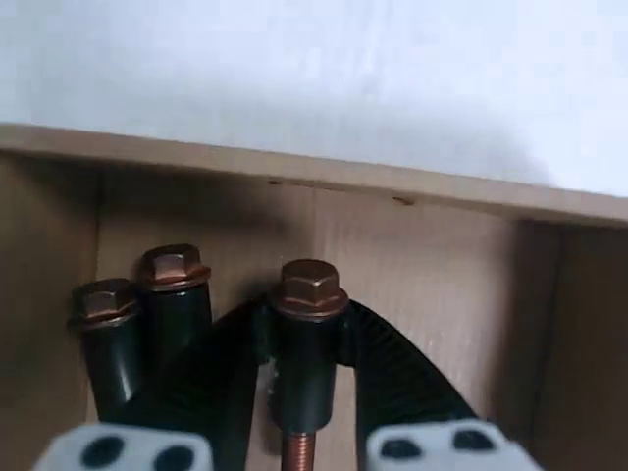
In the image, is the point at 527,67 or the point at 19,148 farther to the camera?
the point at 527,67

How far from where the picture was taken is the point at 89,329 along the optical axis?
120 millimetres

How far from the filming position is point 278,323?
0.387ft

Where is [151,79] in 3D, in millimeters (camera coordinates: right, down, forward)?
(-54, -49, 139)

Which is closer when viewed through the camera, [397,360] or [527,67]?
[397,360]

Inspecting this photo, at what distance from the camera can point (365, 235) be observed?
0.147m

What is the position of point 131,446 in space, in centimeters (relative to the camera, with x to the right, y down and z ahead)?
(-3.0, 3.3, 7.0)

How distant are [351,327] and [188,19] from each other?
106 millimetres

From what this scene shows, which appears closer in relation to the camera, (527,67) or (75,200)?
(75,200)

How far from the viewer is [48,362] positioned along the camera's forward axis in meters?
0.124

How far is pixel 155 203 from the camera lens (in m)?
0.140

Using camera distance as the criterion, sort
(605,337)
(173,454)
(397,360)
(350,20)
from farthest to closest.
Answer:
(350,20) > (605,337) > (397,360) > (173,454)

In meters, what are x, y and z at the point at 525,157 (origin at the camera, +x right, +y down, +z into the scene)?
(0.069, -0.027, 0.151)

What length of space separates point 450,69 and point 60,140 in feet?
0.384

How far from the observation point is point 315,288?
11.4cm

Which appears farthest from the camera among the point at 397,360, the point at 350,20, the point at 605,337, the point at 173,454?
the point at 350,20

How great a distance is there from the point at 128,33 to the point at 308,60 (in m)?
0.056

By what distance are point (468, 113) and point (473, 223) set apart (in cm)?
3.7

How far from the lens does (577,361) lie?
134 millimetres

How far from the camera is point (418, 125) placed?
14.7 centimetres

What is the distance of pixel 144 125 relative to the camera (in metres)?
0.140

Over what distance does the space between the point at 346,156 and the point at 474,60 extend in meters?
0.053

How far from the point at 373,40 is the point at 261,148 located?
5.0 cm
